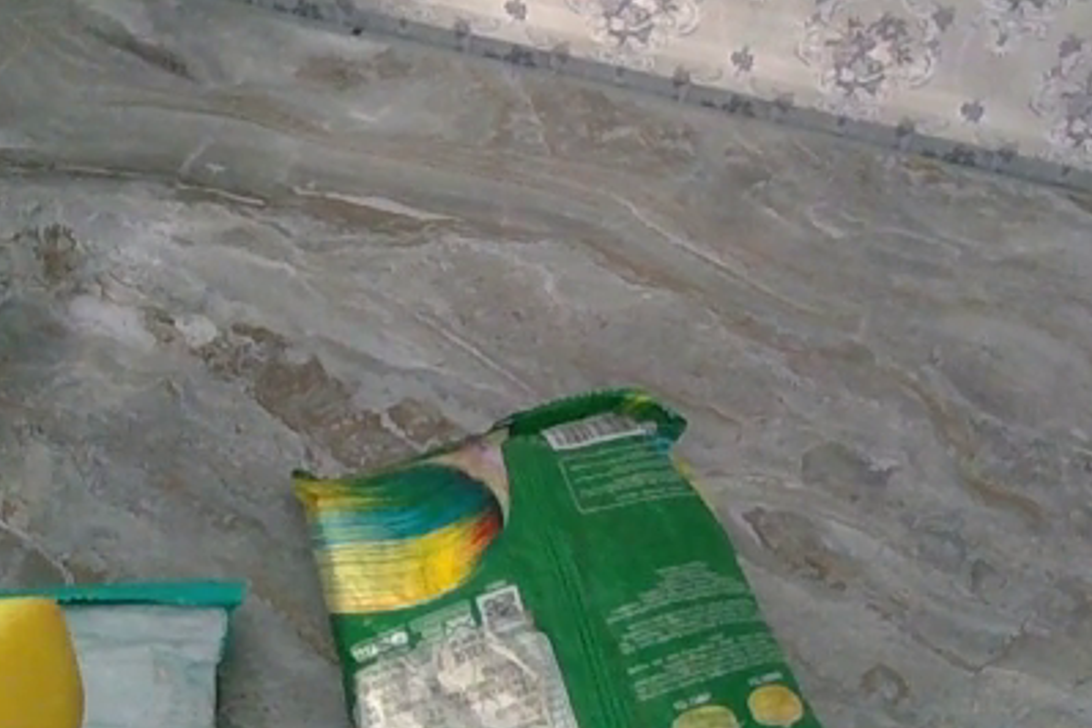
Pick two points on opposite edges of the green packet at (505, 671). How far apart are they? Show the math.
True size ~ 12.0 cm
Edges: (349, 704), (765, 618)
Size in pixels = sqrt((765 - 349)**2 + (704 - 618)**2) = 425 px
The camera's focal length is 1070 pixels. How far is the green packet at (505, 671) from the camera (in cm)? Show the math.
Distance = focal length * true size / size in pixels = 1070 * 12.0 / 425 = 30.2 cm
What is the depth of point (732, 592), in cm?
31.6
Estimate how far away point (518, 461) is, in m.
0.335
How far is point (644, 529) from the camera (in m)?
0.321
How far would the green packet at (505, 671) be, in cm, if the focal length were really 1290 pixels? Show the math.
Distance = focal length * true size / size in pixels = 1290 * 12.0 / 425 = 36.4 cm
